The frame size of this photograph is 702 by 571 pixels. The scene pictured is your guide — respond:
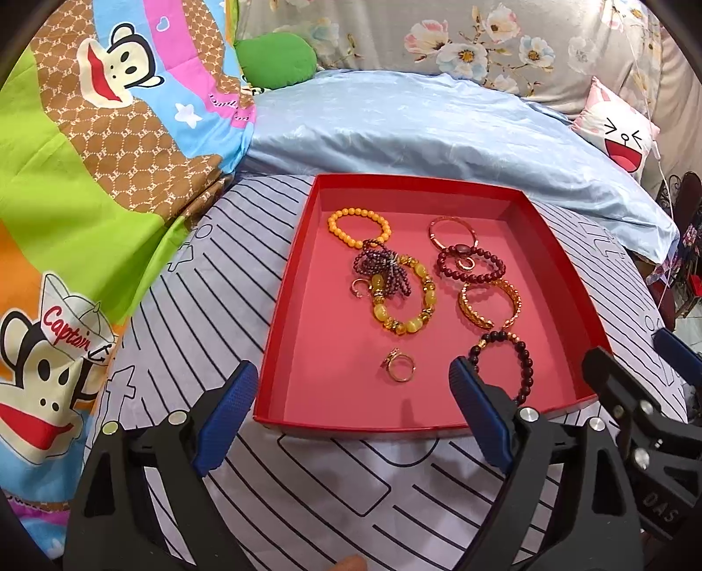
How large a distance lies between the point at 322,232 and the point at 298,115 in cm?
34.9

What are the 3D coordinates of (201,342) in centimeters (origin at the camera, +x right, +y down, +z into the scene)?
(-12.4, 4.7, 19.6)

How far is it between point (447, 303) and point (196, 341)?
21.4 centimetres

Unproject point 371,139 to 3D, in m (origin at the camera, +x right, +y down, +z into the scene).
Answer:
(0.033, -0.237, 0.390)

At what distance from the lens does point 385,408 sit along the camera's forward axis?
164 millimetres

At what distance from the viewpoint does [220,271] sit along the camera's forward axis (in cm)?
24.7

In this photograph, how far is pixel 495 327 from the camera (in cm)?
19.9

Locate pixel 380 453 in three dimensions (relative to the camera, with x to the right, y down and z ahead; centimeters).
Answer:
(1.9, 10.6, 14.6)

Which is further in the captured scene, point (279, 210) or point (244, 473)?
point (279, 210)

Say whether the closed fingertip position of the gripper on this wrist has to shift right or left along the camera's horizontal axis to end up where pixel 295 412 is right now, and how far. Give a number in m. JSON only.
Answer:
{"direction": "left", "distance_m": 0.037}

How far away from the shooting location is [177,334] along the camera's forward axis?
7.85 inches

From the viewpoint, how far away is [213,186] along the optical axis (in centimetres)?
35.8

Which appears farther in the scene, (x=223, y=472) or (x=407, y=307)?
(x=407, y=307)

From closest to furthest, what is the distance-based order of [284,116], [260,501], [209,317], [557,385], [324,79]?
1. [260,501]
2. [557,385]
3. [209,317]
4. [284,116]
5. [324,79]

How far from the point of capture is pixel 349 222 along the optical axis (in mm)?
284

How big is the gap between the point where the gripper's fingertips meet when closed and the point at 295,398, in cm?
6.8

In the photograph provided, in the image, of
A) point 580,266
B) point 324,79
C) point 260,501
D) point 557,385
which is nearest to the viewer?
point 260,501

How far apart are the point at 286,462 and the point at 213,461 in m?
0.10

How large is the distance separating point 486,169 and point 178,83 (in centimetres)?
58.8

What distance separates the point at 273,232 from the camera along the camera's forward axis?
0.28 m

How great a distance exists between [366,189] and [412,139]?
0.18 metres

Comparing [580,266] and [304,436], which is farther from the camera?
[580,266]

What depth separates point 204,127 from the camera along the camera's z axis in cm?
36.3

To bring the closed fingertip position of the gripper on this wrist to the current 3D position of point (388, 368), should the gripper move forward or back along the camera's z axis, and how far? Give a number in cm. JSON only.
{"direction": "forward", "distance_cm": 5.0}

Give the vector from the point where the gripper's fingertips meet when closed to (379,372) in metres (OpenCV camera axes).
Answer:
(0.020, 0.026, 0.050)

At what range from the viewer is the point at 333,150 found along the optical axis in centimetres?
40.7

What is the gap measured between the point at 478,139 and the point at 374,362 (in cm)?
44.5
